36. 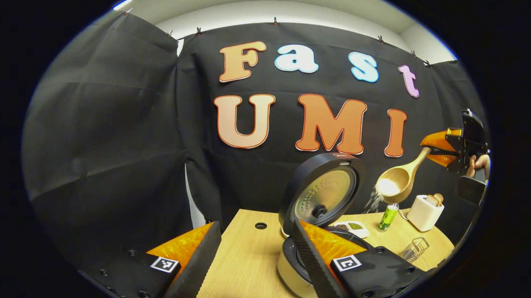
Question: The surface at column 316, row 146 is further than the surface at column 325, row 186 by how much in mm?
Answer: 406

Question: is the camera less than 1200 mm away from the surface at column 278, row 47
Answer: yep

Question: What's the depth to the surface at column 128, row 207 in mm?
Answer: 444

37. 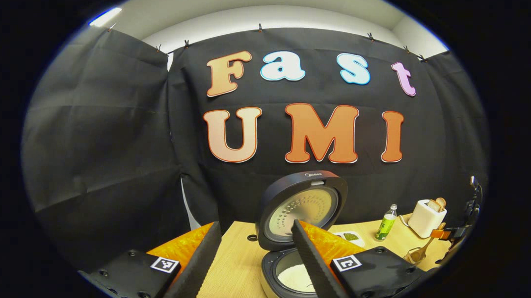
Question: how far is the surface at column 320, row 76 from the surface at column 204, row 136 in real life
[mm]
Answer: 756

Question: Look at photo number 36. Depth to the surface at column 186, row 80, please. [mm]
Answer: 848

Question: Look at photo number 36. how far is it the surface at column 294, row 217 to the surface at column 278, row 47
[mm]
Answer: 944

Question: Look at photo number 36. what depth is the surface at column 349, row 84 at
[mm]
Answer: 689

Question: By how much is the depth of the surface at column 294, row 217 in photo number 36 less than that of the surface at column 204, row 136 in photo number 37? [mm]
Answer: 538

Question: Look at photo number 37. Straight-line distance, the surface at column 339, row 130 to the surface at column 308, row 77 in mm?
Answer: 349

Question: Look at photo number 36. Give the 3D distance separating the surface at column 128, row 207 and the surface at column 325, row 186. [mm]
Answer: 765

